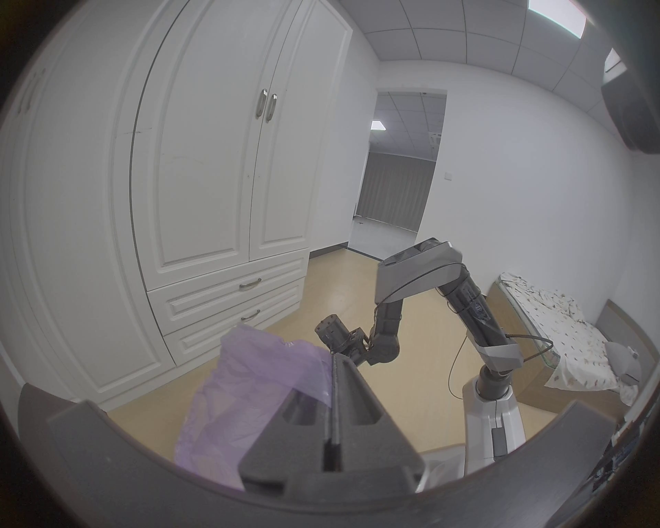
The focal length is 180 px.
Prompt: Find the distance between the spot at (380, 190) and the spot at (204, 145).
Options: 11.25 m | 6.39 m | 2.06 m | 3.63 m
Response: 6.39 m

Prompt: Given the spot at (204, 145) and the spot at (408, 153), return the one closer to the camera.
Options: the spot at (204, 145) | the spot at (408, 153)
Response: the spot at (204, 145)

Prompt: In this picture, how far from the camera is the spot at (380, 190)?
Options: 2.79 m | 5.93 m
Response: 5.93 m

Prompt: From this vantage point, how far off is the spot at (285, 303)?
Options: 1.69 m | 2.78 m | 1.02 m
Response: 1.02 m

Prompt: Who is nearer to the camera, the spot at (407, 166) or the spot at (321, 202)?
Options: the spot at (321, 202) | the spot at (407, 166)
Response: the spot at (321, 202)

Prompt: If I'm looking through this camera, how far away is the spot at (362, 211)?
Options: 5.83 m | 11.88 m | 2.86 m
Response: 5.83 m

Prompt: What's the straight distance from the spot at (321, 202) over to the spot at (362, 211)?
Options: 2.34 m | 4.29 m | 1.28 m | 0.70 m
Response: 4.29 m

Prompt: Measure how far the spot at (407, 166) and the spot at (285, 303) are from each other.
Options: 6.03 m | 10.86 m
Response: 6.03 m

